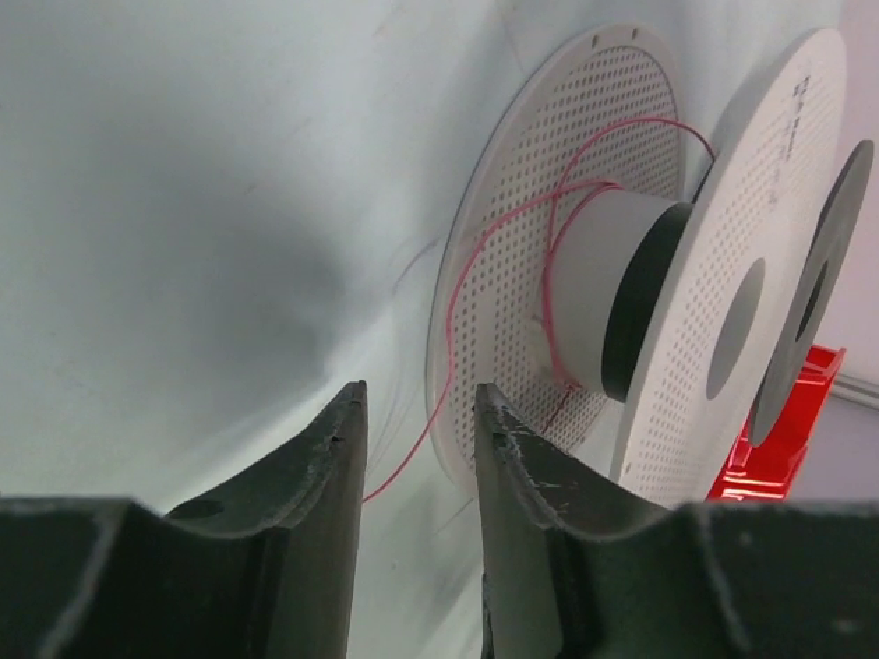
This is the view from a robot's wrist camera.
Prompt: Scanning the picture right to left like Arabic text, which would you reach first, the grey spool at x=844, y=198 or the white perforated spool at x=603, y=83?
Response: the grey spool

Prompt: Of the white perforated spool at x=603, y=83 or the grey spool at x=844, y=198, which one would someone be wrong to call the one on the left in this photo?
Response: the grey spool

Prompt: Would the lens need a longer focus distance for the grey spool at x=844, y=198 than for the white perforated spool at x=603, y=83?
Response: yes

